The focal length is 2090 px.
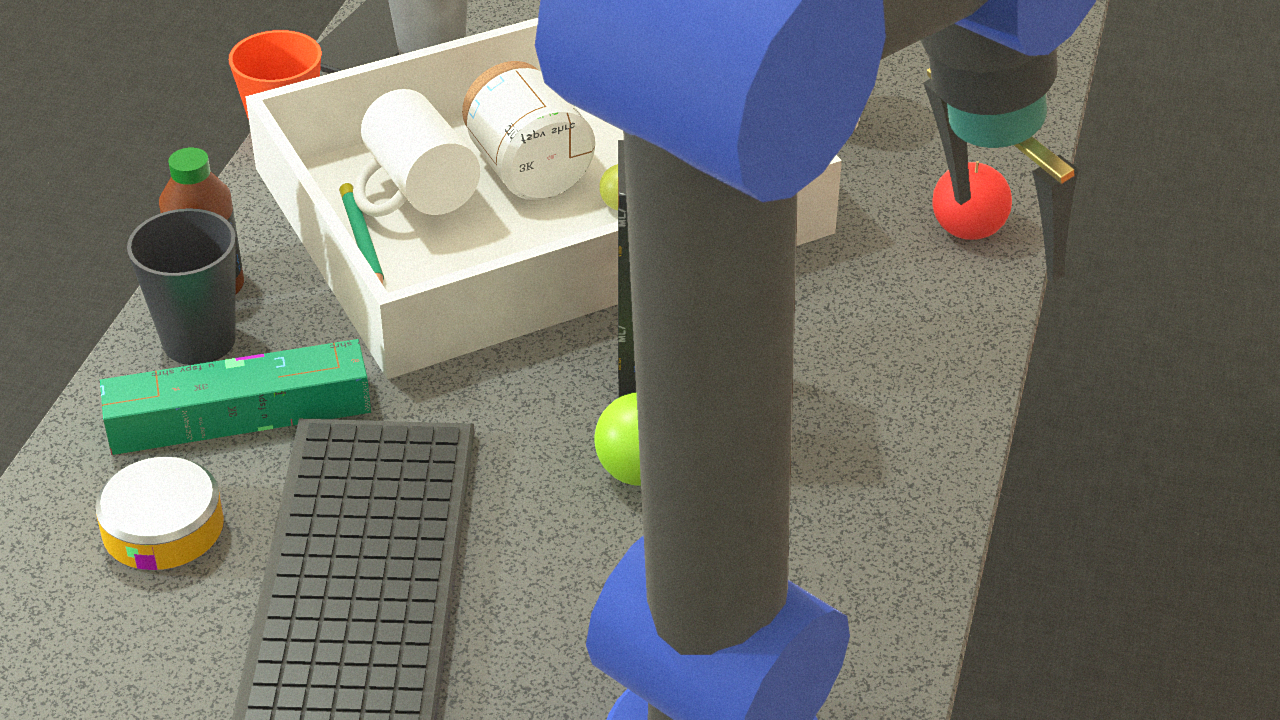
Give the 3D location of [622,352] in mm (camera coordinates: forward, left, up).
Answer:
(1550, 13, 6)

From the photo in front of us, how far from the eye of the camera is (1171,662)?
7.294 feet

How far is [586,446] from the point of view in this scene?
5.089 ft

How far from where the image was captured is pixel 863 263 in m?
1.71

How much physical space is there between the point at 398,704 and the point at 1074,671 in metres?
1.07

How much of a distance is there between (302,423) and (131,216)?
1324mm

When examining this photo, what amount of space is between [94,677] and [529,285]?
44.7 cm

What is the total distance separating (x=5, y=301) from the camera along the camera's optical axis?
8.686 ft

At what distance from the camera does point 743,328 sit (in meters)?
1.01

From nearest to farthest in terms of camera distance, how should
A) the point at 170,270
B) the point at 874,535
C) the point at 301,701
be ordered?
the point at 301,701, the point at 874,535, the point at 170,270

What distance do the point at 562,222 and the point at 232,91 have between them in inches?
54.27

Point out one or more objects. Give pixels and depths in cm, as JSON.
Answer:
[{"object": "jar", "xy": [527, 131], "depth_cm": 170.8}, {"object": "mug", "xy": [415, 156], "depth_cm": 167.5}]

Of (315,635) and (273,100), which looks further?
(273,100)

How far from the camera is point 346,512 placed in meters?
1.48

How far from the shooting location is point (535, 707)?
137.0cm

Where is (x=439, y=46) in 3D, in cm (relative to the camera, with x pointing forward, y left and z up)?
(180.9, 17.3, 27.1)

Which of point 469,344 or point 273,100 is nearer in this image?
point 469,344

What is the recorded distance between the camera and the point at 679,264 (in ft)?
3.22
